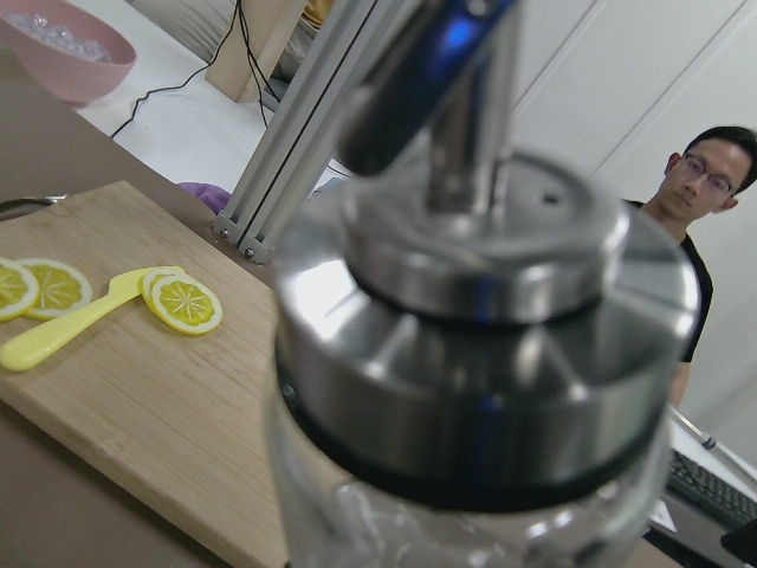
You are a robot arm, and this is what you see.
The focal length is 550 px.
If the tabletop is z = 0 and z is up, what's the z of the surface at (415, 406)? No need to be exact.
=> Its height is 21 centimeters.
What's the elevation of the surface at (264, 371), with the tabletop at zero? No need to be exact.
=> It's 2 centimeters up.
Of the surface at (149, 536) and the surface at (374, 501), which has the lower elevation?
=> It's the surface at (149, 536).
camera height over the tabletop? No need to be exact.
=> It's 31 centimeters up.
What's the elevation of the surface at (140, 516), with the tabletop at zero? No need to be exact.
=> Its height is 0 centimeters.
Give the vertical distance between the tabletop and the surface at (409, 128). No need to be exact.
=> Its height is 28 centimeters.
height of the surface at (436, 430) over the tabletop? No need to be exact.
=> It's 21 centimeters up.
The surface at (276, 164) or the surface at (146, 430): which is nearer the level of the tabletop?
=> The surface at (146, 430) is lower.
